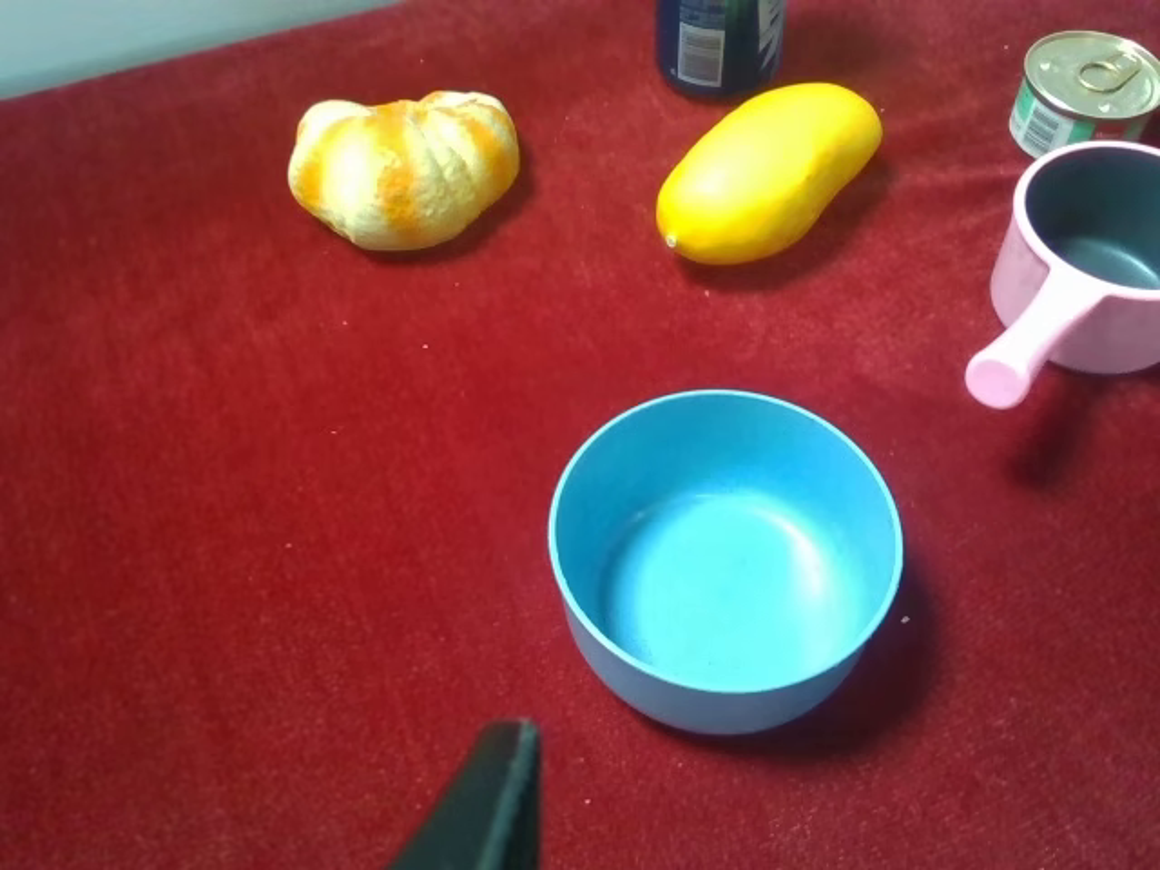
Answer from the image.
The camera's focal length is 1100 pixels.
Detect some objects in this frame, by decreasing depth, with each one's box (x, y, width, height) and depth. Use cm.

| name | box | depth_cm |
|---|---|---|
| tin can | [656, 0, 131, 98] | 53.1 |
| tin can | [1010, 31, 150, 127] | 51.0 |
| croissant bread | [288, 91, 232, 159] | 46.9 |
| pink saucepan | [966, 141, 194, 267] | 41.0 |
| blue bowl | [549, 390, 354, 344] | 39.6 |

